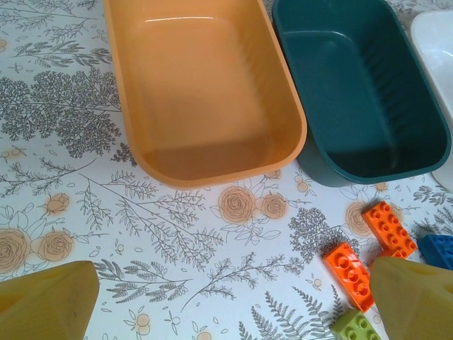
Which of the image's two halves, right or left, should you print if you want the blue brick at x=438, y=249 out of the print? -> left
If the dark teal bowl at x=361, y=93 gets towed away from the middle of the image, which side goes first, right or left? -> right
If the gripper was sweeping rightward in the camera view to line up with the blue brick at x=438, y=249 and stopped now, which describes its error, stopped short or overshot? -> stopped short
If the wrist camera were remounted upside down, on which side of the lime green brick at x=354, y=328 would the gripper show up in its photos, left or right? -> right
